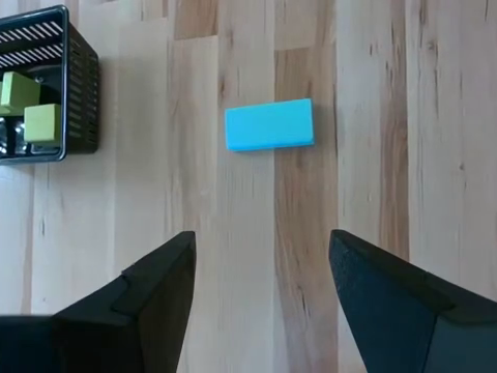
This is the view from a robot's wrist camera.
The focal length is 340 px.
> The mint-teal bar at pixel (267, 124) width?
approx. 0.031 m
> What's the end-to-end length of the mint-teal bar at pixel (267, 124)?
approx. 0.061 m
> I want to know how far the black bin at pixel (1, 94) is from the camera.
approx. 0.300 m
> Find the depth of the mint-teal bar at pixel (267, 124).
approx. 0.230 m
